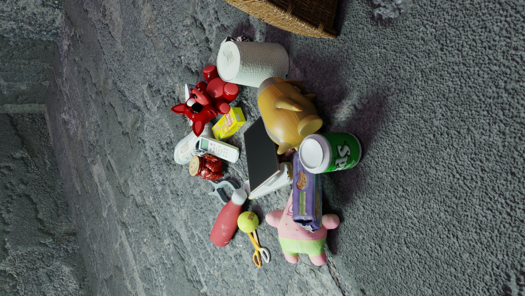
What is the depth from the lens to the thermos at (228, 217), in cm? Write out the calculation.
Edge pixels: (241, 188), (216, 245)
True size parallel to the image plane ≈ 20.2 cm
Size in the image = √((241 − 216)² + (245 − 188)²) = 62 px
Focal length ≈ 380 px
Depth = focal length × true size ÷ size in the image = 380 × 20.2 ÷ 62 = 123.8 cm
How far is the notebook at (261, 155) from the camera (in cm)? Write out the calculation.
Edge pixels: (257, 119), (266, 182)
True size parallel to the image plane ≈ 18.4 cm
Size in the image = √((266 − 257)² + (182 − 119)²) = 64 px
Depth = focal length × true size ÷ size in the image = 380 × 18.4 ÷ 64 = 109.2 cm
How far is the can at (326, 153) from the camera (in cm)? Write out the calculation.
Edge pixels: (298, 156), (361, 146)
True size parallel to the image plane ≈ 14.4 cm
Size in the image = √((361 − 298)² + (156 − 146)²) = 64 px
Depth = focal length × true size ÷ size in the image = 380 × 14.4 ÷ 64 = 85.5 cm
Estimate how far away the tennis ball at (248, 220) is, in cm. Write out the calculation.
Edge pixels: (237, 222), (259, 222)
True size parallel to the image plane ≈ 6.8 cm
Size in the image = 259 − 237 = 22 px
Depth = focal length × true size ÷ size in the image = 380 × 6.8 ÷ 22 = 117.5 cm
